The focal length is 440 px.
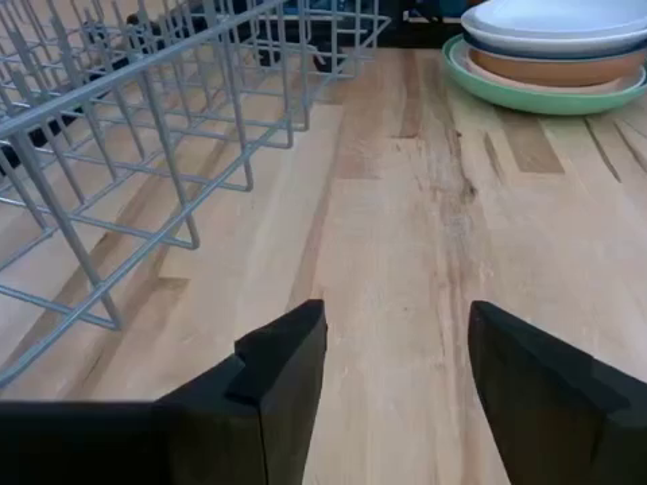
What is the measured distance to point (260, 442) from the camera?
2.36 inches

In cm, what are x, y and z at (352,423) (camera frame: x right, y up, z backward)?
(1.5, -9.5, -22.7)

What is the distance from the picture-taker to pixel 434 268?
1.011 ft

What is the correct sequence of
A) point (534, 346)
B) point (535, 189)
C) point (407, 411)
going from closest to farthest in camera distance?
point (534, 346) → point (407, 411) → point (535, 189)

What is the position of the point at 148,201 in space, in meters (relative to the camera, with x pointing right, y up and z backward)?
(-0.150, 0.035, -0.385)

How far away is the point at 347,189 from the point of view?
386 mm

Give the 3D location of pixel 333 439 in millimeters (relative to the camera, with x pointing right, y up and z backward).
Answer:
(5, -101, -222)

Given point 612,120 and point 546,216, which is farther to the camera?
point 612,120

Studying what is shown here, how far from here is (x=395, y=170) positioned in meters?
0.405

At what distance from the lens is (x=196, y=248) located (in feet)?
1.099

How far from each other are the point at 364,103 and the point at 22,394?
423 mm

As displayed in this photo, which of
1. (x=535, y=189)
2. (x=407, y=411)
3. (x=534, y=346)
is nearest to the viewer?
(x=534, y=346)

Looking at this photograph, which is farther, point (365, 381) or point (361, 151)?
point (361, 151)

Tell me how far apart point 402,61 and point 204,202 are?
1.251 ft

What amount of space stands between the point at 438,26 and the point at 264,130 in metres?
0.374

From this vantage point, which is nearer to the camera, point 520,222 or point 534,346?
point 534,346

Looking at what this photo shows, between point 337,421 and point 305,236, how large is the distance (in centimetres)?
15.1

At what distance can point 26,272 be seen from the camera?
327 mm

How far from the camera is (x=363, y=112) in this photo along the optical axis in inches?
19.54

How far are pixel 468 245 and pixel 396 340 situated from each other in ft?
0.344

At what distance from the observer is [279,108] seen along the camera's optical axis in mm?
513

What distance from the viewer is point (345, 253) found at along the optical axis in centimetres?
32.4

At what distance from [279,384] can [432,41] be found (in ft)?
2.311
